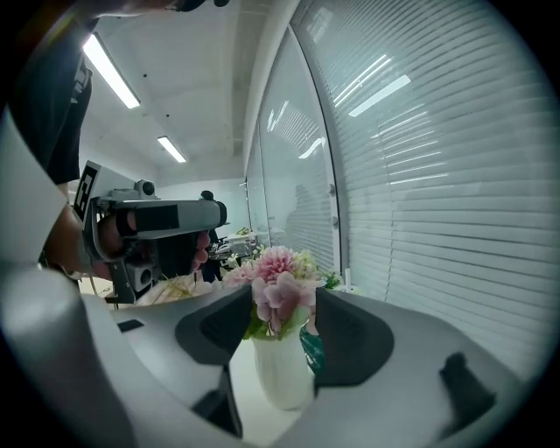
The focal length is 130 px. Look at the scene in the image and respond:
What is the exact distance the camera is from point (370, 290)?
0.327 meters

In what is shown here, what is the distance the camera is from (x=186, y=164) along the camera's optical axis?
3632 millimetres

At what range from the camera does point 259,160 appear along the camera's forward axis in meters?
1.556

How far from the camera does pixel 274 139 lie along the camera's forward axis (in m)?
0.960

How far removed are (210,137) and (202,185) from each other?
60.93 inches

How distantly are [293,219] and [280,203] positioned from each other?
0.807ft

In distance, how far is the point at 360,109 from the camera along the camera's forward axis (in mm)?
265

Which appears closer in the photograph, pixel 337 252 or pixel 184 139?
pixel 337 252

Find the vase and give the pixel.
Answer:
(282, 372)

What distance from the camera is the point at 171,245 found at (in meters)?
0.112

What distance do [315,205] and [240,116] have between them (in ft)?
10.954

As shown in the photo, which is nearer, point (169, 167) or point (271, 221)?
point (271, 221)

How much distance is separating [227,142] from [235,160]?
749 millimetres

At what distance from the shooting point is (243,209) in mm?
4142

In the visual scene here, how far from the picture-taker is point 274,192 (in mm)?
1141

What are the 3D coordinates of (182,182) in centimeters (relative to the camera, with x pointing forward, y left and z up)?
(364.4, 327.7, 136.3)

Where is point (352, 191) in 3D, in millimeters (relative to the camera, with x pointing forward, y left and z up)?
(367, -212, 99)

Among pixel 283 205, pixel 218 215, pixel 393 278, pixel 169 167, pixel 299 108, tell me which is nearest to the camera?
pixel 218 215
